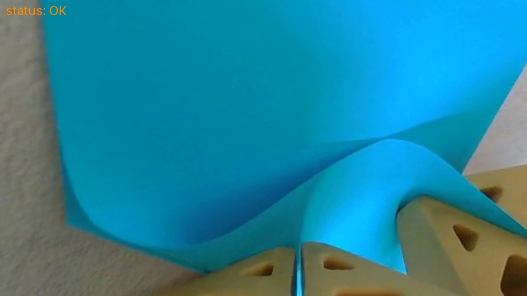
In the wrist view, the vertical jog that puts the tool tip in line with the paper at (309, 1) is 0.058 m up.
